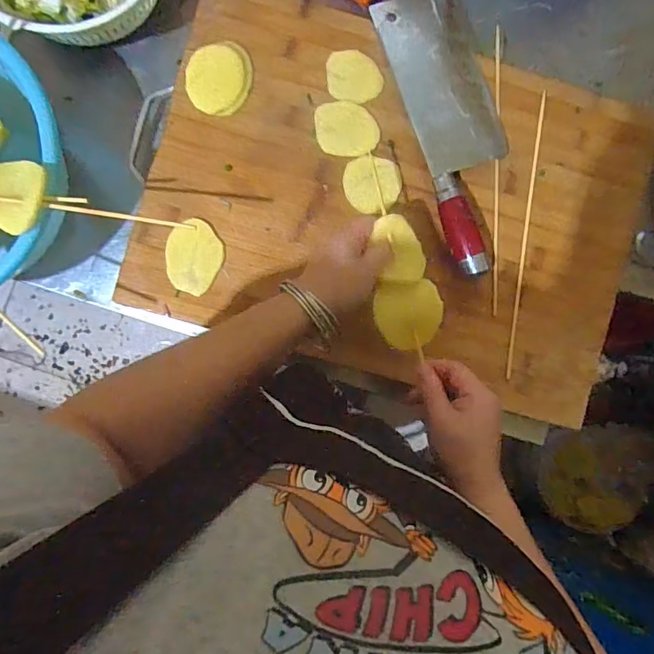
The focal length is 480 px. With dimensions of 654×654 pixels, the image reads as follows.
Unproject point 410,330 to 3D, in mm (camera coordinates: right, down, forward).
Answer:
(75, 3, 431)

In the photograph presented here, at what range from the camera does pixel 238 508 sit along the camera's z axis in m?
0.198

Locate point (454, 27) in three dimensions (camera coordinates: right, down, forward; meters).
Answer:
(0.136, -0.320, 0.508)

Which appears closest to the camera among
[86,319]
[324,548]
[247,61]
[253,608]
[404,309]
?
[253,608]

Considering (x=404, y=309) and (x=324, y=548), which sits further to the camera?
(x=404, y=309)

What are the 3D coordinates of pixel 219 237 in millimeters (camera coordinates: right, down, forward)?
(-112, -93, 493)

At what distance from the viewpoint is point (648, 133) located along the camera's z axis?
51.3cm

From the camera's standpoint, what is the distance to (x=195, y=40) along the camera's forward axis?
19.30 inches

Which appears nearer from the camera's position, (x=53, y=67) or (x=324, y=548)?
(x=324, y=548)

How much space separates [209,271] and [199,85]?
0.619 feet

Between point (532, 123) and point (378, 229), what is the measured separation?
0.231m

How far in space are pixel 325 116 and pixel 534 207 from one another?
0.244 m

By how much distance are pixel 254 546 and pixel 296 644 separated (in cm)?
3.6

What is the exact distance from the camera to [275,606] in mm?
172

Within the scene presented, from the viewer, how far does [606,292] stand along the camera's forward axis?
508 millimetres

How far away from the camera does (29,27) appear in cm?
44.2

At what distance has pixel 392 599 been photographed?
19.2 centimetres

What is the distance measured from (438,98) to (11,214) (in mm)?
424

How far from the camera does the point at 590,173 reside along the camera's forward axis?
0.514m

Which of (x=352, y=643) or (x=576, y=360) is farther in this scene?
(x=576, y=360)

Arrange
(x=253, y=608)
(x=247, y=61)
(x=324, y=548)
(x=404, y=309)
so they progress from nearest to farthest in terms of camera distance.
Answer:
(x=253, y=608)
(x=324, y=548)
(x=404, y=309)
(x=247, y=61)

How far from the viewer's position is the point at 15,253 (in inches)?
16.64

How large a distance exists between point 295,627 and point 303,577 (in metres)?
0.018
